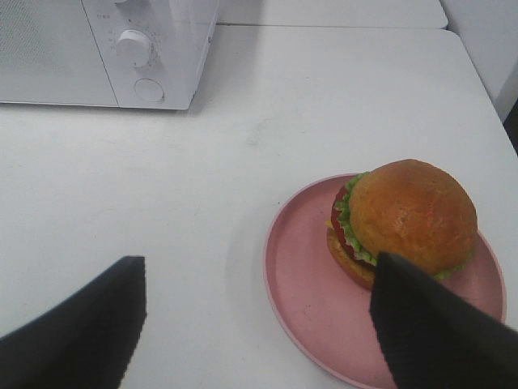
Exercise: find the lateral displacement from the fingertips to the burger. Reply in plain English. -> Just about 11.5 centimeters right.
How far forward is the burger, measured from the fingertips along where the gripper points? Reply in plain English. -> 17.6 centimeters or so.
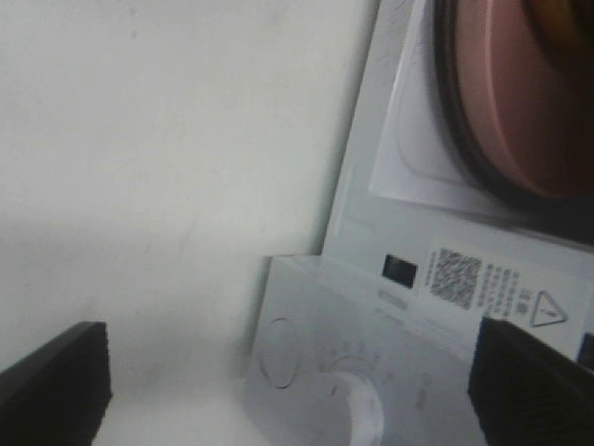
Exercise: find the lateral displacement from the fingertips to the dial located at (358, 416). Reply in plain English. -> Just about 2.8 centimeters right.
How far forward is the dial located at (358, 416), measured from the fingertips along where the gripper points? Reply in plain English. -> 6.2 centimeters or so.
